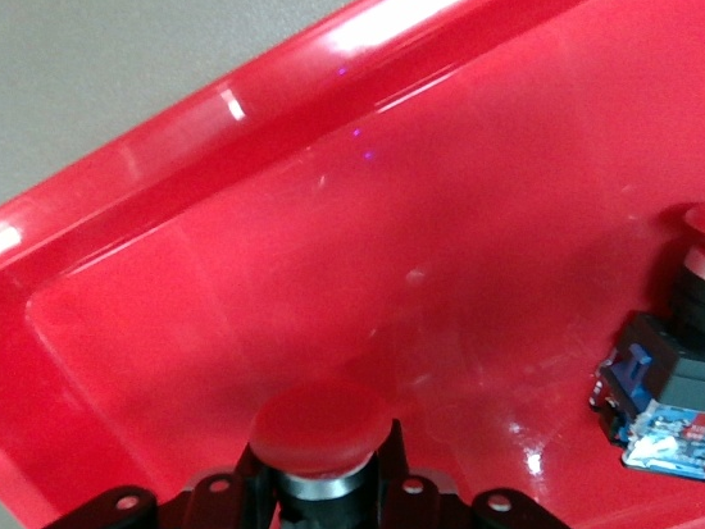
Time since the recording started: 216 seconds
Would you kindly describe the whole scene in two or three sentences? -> A glossy red tray fills most of the view, with a grey surface showing at the upper left. At the bottom, black gripper parts with screws surround an object with a rounded red cap and a silver ring. At the right edge, a similar red-capped part with a dark body and a blue, partly clear section lies in the tray.
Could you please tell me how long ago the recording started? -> 216 seconds ago
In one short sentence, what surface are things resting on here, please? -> There is a shiny red tray on a plain grey surface.
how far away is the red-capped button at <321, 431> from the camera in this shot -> around 0.134 m
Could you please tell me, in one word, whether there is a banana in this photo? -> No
